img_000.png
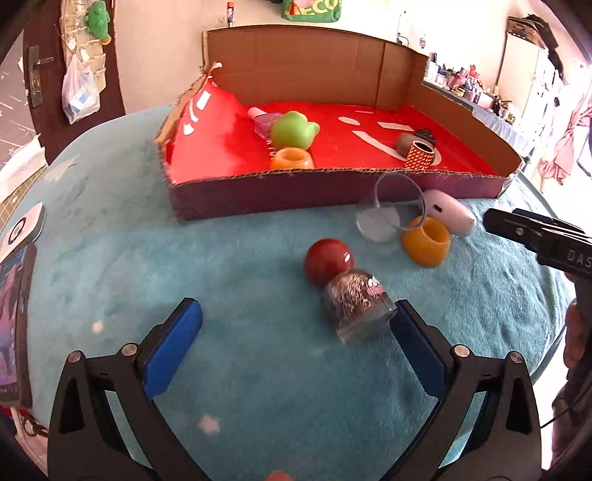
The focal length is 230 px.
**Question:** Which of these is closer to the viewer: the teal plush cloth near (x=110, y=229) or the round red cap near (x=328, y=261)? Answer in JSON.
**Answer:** {"value": "round red cap"}

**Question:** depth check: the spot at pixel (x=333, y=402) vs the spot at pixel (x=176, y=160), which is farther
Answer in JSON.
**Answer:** {"value": "spot at pixel (x=176, y=160)"}

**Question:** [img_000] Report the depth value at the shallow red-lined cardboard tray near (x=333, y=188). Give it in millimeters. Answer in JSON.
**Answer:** {"value_mm": 144}

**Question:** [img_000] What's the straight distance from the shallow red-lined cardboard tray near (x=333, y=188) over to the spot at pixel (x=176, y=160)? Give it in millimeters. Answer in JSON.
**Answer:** {"value_mm": 103}

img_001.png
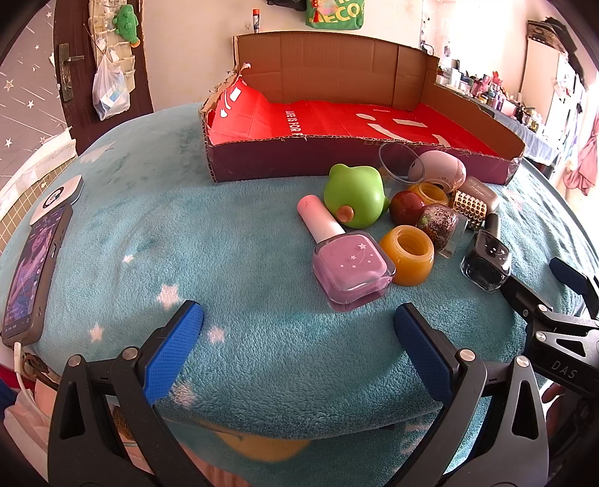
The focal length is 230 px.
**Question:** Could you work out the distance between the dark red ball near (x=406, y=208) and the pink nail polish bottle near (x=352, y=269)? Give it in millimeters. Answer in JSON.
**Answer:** {"value_mm": 69}

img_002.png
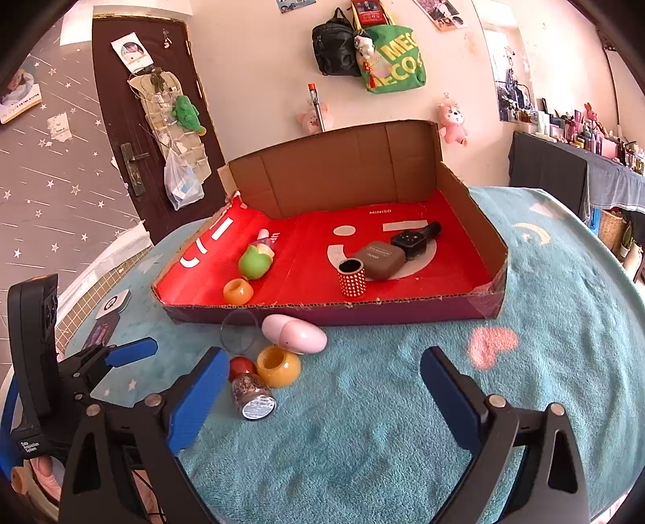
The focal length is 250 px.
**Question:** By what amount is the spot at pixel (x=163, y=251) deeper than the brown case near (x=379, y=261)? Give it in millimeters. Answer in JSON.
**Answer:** {"value_mm": 271}

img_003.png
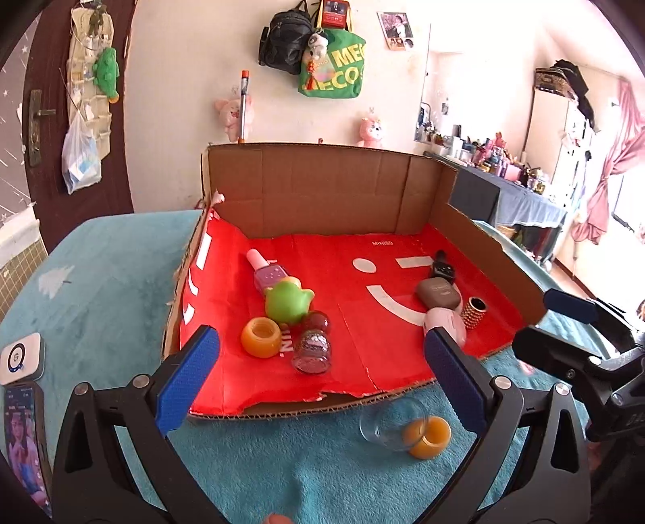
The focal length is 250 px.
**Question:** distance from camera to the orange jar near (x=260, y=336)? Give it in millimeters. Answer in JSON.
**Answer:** {"value_mm": 200}

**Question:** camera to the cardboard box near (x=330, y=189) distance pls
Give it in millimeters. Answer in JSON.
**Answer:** {"value_mm": 331}

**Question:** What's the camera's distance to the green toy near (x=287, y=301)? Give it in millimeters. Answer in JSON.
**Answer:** {"value_mm": 214}

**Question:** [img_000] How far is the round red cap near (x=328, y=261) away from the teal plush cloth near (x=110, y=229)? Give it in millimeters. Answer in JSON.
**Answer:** {"value_mm": 166}

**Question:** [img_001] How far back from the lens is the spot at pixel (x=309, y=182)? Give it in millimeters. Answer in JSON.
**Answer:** {"value_mm": 183}

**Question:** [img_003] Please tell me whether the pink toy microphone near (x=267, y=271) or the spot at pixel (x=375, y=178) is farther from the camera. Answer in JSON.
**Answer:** {"value": "spot at pixel (x=375, y=178)"}

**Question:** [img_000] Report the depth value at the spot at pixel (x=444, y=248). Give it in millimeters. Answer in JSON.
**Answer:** {"value_mm": 128}

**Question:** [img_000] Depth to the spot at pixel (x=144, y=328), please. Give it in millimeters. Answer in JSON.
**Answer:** {"value_mm": 97}

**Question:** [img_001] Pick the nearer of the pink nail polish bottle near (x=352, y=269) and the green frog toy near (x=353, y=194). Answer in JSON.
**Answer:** {"value": "pink nail polish bottle"}

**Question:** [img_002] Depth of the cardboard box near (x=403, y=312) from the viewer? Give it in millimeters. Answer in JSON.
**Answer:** {"value_mm": 178}

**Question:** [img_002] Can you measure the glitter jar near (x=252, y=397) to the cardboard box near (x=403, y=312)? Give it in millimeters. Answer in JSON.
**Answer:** {"value_mm": 125}

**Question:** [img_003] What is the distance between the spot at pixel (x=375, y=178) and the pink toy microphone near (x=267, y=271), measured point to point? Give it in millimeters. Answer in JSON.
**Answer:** {"value_mm": 200}

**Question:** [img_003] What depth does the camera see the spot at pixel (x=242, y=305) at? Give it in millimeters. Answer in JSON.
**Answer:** {"value_mm": 233}

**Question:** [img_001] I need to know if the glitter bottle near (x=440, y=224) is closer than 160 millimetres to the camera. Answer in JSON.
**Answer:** {"value": true}

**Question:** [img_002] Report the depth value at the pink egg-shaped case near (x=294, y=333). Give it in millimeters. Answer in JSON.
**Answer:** {"value_mm": 171}

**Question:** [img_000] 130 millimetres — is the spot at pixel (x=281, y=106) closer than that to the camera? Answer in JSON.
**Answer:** {"value": false}

